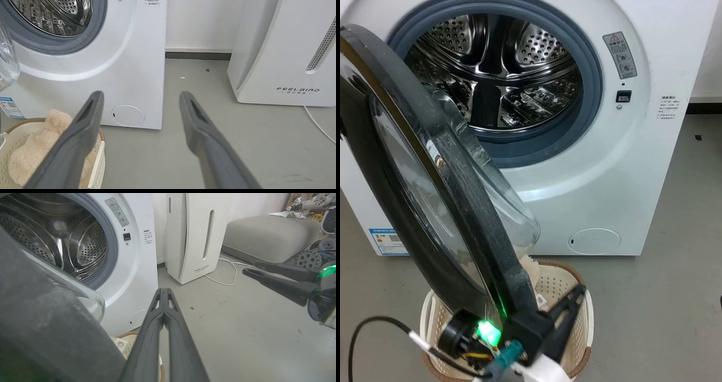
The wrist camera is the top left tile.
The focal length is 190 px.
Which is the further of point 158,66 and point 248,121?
point 248,121

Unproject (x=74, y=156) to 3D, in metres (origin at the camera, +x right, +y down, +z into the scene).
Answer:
(-0.035, 0.023, 0.068)

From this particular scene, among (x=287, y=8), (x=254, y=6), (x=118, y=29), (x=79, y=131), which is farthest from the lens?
(x=254, y=6)

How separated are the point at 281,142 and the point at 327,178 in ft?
0.47

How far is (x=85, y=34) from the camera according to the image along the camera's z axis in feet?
1.46

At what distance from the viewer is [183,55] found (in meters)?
1.04

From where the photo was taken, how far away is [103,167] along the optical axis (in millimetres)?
485

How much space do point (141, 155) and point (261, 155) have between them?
381 mm

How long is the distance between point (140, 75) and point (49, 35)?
0.29 meters

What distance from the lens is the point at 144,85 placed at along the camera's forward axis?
531 mm

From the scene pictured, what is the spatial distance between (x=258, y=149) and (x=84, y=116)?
2.270 feet

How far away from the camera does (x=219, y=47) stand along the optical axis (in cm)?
101.1

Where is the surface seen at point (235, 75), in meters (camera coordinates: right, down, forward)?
(0.276, -0.082, 0.832)

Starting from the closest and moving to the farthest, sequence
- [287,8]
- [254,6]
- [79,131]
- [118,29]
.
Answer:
[79,131] < [118,29] < [287,8] < [254,6]

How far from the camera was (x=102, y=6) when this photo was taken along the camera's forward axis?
0.40 m

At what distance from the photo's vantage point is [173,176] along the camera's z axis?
58.4 centimetres

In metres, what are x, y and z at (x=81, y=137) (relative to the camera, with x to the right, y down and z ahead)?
(-0.036, 0.018, 0.075)

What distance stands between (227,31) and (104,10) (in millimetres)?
700

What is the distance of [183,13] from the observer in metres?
0.89

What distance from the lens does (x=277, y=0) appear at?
1.851 feet

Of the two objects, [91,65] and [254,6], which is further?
[254,6]

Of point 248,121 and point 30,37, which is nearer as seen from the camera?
point 30,37

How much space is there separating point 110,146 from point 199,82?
1.656 ft
